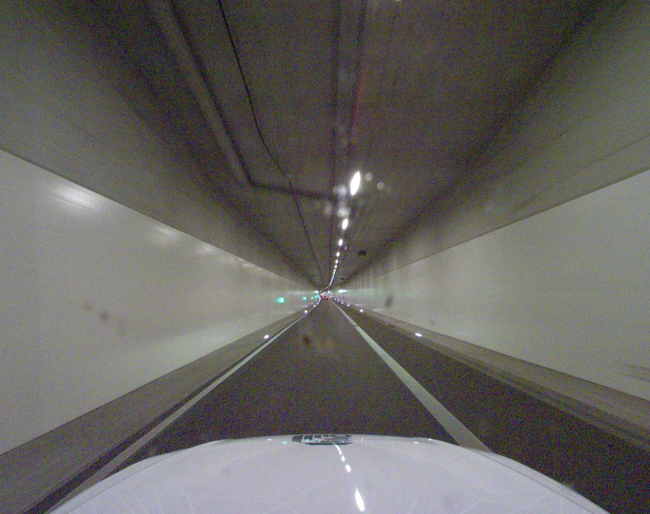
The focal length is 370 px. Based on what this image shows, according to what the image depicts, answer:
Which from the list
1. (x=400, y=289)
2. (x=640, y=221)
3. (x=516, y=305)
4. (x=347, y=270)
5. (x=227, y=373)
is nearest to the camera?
(x=640, y=221)

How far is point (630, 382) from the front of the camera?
515 centimetres

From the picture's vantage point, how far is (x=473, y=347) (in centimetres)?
1022

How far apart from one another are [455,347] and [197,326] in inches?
279

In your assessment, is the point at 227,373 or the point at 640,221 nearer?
the point at 640,221

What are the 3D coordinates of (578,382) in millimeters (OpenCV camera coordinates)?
(4175, 2049, 5981)

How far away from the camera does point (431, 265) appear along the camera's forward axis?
14.9 meters

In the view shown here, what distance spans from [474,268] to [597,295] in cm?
471

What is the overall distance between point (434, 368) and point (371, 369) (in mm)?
1341

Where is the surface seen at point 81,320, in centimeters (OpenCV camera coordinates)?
(-325, 84, 473)

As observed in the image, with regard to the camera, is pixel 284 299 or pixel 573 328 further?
pixel 284 299

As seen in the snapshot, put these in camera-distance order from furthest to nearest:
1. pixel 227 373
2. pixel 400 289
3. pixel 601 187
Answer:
pixel 400 289 → pixel 227 373 → pixel 601 187

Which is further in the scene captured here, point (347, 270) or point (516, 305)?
point (347, 270)

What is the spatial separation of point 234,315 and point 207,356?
3458mm

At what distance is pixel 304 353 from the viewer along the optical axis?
9.60m

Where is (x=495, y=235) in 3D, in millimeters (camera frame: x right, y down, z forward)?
(4218, -498, 9359)

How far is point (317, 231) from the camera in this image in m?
19.6

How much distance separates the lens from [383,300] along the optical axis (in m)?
28.0

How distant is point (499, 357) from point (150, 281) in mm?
7824

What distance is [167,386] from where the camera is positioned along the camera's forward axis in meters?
6.03

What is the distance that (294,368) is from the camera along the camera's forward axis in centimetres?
775

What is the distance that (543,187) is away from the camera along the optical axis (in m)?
7.35

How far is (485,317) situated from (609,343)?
14.3ft
